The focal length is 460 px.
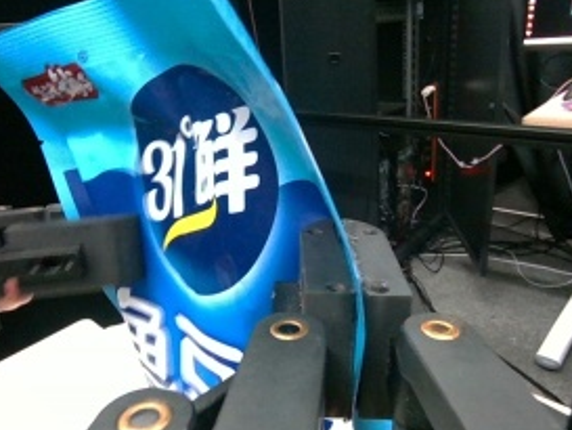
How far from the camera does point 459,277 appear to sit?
1763 millimetres

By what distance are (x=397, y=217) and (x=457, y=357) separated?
74.76 inches

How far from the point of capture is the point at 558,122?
102.5 centimetres

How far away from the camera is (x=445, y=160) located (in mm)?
1946

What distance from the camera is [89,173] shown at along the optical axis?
17.5 centimetres

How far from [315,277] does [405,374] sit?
2.2 centimetres

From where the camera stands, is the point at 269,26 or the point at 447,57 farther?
the point at 447,57

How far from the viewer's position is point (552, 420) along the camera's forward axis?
0.167 feet

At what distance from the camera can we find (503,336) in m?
1.43

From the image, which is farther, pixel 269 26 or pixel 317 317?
pixel 269 26

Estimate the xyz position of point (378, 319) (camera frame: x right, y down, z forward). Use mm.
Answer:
(16, 18, 78)

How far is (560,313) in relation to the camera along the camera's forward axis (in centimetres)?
149.9

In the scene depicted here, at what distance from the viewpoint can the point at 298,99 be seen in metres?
1.51

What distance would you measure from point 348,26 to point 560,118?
0.70m

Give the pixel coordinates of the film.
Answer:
(202, 187)

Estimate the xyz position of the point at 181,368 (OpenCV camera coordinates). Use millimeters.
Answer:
(-38, 56, 165)

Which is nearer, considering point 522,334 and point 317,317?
point 317,317

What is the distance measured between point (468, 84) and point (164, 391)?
1.93m
